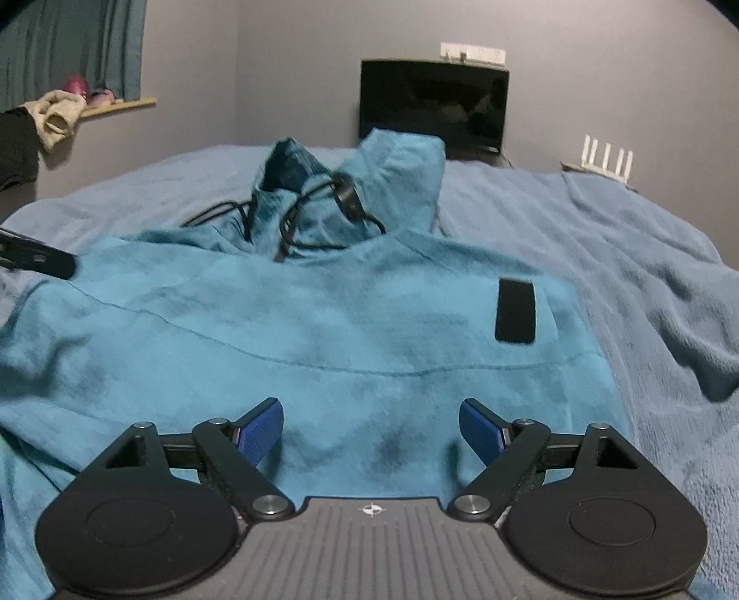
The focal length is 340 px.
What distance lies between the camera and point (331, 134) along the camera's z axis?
1793 mm

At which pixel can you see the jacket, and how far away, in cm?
(323, 341), 22.8 cm

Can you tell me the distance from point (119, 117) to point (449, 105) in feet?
5.728

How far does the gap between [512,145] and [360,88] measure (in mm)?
841

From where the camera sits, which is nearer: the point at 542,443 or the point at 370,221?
the point at 542,443

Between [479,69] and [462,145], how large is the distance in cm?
41.9

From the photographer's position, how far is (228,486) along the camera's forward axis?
0.205 ft

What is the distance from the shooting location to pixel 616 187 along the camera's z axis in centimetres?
62.6

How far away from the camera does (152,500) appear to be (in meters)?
0.050

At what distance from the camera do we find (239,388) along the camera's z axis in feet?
0.646

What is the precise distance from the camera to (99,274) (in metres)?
0.282

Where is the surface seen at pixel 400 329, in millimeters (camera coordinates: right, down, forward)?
(17, 3, 231)

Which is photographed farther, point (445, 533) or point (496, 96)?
point (496, 96)

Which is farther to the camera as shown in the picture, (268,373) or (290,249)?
(290,249)

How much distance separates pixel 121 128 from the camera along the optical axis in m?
1.236

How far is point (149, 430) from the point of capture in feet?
0.258

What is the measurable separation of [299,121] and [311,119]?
0.283 feet

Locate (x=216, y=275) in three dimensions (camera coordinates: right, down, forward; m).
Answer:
(-0.140, -0.044, 0.277)
